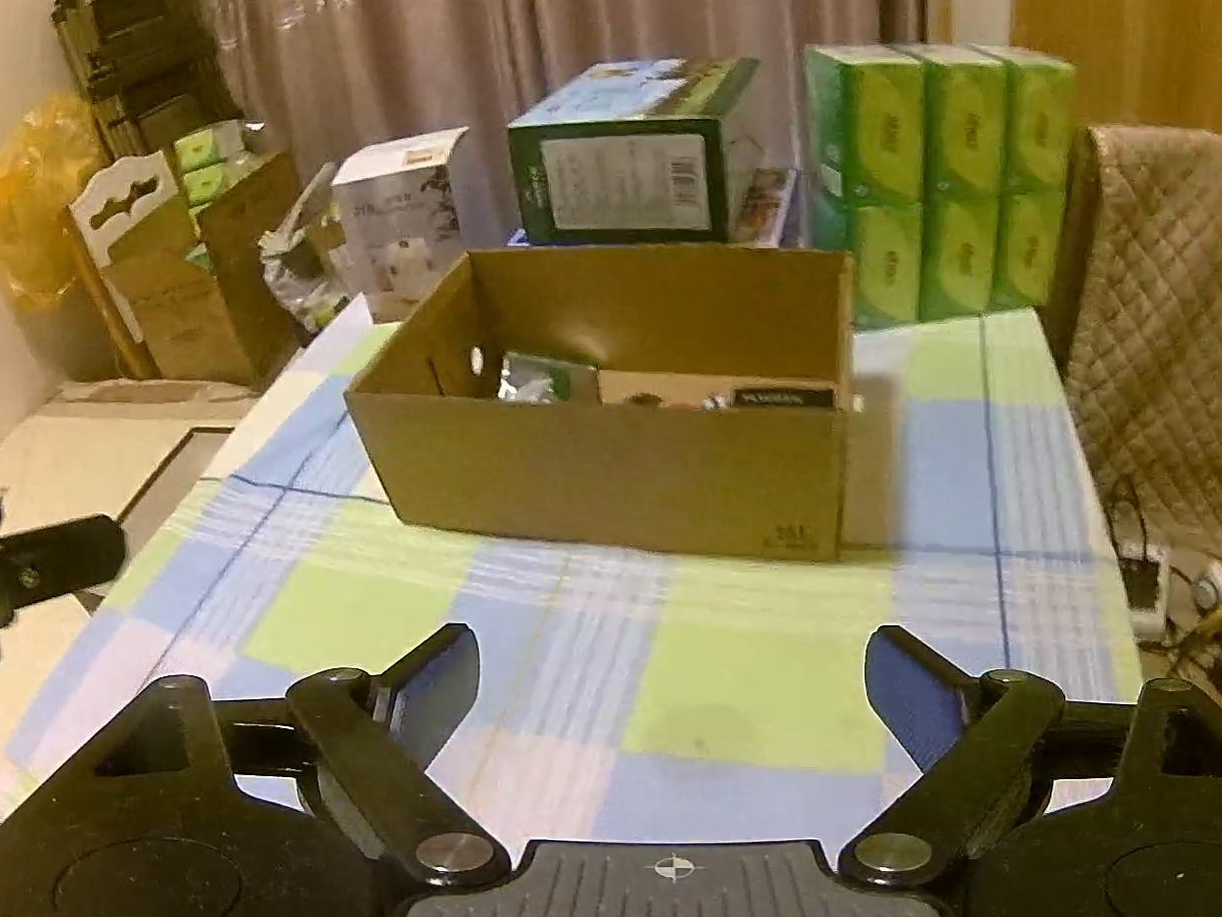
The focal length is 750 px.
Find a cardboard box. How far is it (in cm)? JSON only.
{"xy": [744, 481], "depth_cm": 45.3}
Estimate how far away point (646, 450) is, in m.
0.450
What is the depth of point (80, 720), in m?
0.409
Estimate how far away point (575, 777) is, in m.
0.387
